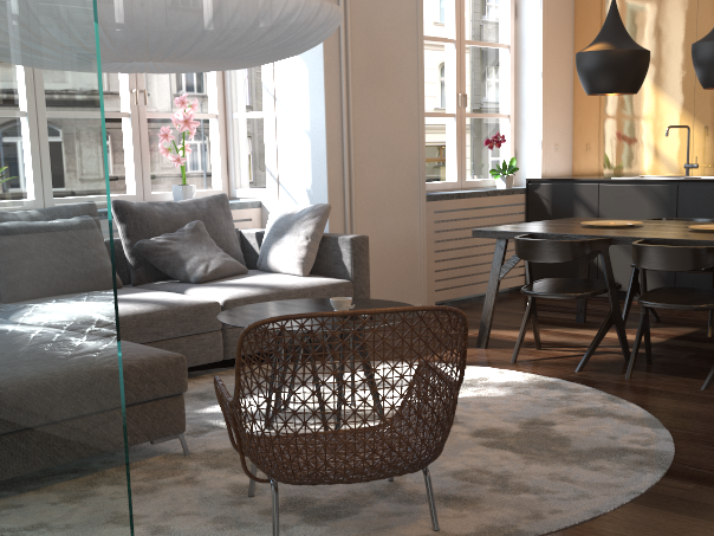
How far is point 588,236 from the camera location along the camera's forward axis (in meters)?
5.42

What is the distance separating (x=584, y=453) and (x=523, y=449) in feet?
0.77

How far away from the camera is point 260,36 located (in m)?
3.53

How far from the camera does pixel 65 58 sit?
2.17 metres

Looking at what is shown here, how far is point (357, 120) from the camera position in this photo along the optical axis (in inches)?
266

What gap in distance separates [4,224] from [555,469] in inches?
83.0

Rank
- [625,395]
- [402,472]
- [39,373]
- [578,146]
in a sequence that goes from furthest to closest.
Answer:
[578,146]
[625,395]
[402,472]
[39,373]

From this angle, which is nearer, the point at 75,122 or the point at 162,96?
the point at 75,122

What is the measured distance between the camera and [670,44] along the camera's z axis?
7.95m

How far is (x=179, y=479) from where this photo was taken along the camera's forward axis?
3.67 m

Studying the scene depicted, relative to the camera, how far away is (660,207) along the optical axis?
7.36 meters

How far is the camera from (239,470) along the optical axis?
3.75 m

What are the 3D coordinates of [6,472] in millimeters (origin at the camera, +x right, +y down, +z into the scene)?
(-849, 497, 2545)

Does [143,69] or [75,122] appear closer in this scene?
[75,122]

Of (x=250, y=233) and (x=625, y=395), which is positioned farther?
(x=250, y=233)

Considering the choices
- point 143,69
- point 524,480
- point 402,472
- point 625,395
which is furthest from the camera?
point 625,395

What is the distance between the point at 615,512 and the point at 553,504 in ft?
0.64

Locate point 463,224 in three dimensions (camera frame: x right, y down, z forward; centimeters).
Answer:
(78, -31, 761)

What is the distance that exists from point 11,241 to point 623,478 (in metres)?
2.18

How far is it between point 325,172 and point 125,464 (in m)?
4.53

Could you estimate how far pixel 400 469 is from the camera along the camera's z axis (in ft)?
9.78

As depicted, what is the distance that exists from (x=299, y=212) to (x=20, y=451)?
12.3 feet

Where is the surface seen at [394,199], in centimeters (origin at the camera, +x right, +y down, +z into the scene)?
(25, -45, 705)
